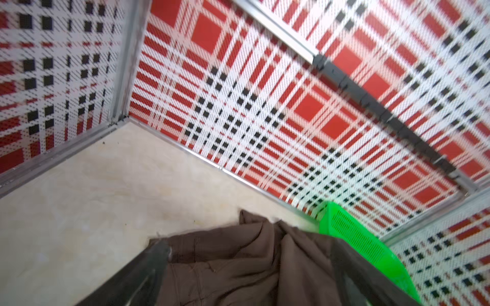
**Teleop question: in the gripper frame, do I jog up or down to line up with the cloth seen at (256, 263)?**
Down.

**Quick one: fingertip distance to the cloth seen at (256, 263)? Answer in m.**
0.352 m.

